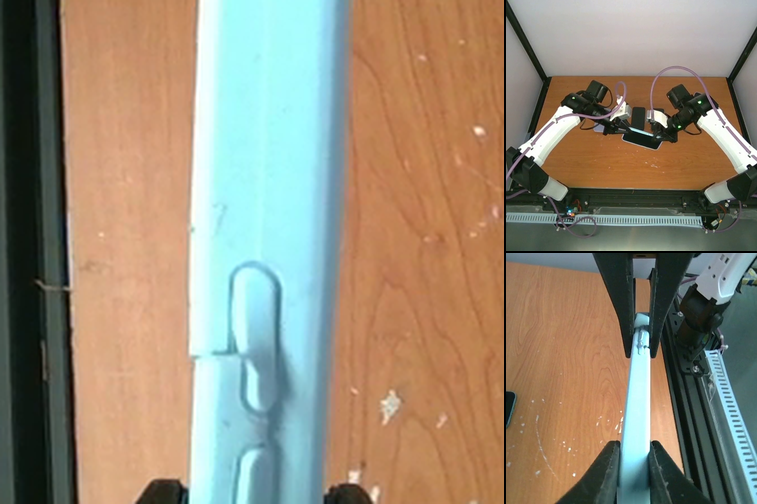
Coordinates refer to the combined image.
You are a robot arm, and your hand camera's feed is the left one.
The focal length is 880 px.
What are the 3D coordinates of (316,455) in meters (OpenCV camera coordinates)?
(0.005, 0.017, 0.075)

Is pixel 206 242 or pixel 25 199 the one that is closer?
pixel 206 242

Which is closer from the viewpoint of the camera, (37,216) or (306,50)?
(306,50)

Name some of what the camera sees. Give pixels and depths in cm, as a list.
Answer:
- buttons [255,358]: 7.3 cm

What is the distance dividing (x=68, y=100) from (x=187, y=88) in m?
0.054

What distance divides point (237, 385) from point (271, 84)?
0.082 ft

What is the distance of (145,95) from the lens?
37.5 cm

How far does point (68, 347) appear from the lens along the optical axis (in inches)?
14.53

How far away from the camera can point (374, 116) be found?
35.1 centimetres

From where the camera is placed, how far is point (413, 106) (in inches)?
13.70

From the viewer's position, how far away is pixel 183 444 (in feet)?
1.141

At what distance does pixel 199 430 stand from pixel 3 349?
12.25 inches

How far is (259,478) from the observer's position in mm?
74

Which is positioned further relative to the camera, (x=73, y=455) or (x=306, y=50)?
(x=73, y=455)

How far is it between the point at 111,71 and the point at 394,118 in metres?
0.124

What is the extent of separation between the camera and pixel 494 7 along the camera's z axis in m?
0.347

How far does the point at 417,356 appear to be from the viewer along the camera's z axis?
0.332 m

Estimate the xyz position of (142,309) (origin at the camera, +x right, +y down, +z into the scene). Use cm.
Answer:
(-4.4, 2.3, 36.0)
